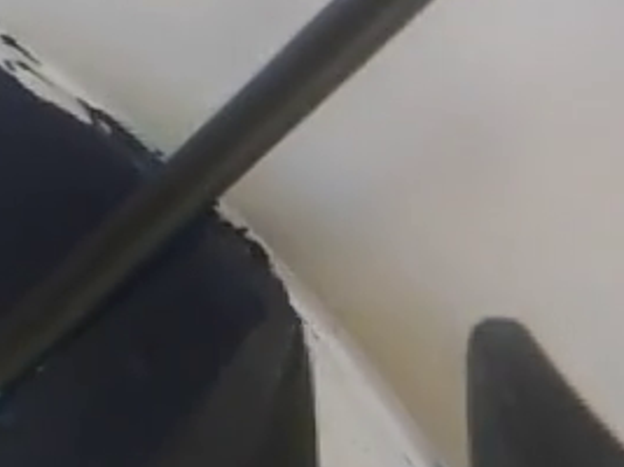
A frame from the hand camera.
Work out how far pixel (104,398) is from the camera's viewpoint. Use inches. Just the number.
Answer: 11.5
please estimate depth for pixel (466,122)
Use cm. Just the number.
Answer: 20.5
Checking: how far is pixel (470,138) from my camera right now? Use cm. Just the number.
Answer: 20.6
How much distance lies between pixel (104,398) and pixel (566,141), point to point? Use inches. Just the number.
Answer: 5.7
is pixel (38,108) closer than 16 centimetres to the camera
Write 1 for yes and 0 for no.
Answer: 0
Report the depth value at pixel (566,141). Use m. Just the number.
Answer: 0.195
